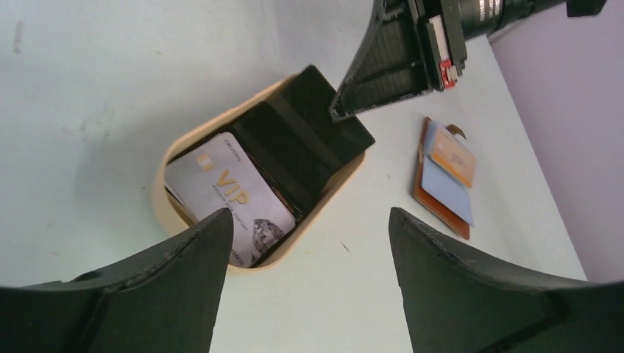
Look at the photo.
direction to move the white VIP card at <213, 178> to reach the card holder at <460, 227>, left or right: right
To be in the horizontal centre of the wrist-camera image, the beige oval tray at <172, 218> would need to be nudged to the right.
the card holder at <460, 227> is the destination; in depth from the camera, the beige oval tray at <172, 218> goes farther
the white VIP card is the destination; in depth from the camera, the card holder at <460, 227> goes closer
